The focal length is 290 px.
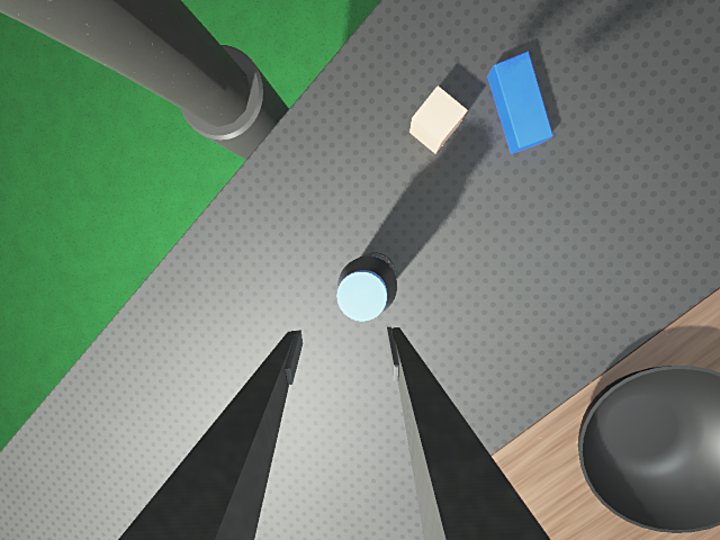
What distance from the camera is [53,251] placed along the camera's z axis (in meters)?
1.032

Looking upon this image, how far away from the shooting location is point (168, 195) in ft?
3.163

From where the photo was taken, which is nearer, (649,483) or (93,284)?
(649,483)

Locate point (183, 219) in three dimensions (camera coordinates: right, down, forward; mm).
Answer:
(-596, -169, 966)

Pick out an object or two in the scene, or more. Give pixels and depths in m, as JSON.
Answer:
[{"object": "block", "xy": [519, 102], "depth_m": 0.256}, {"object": "bottle", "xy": [367, 287], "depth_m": 0.171}, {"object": "cube", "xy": [437, 119], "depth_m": 0.251}, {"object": "bowl", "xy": [656, 448], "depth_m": 0.284}]

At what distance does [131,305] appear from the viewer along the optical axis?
1.113 feet

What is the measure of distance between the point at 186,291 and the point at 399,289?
0.803 feet

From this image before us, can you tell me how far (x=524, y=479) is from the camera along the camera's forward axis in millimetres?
306

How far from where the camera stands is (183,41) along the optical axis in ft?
0.617

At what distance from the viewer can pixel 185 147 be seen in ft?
3.090

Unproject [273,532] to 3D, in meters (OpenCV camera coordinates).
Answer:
(-0.105, 0.320, 0.347)

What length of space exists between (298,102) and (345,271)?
0.205 m

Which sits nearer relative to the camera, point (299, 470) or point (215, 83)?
point (215, 83)

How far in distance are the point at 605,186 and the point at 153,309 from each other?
498 mm

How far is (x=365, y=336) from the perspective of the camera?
12.27 inches

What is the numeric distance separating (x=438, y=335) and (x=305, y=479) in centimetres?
23.3

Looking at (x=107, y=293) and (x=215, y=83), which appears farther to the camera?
(x=107, y=293)

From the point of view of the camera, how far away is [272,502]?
1.127 feet
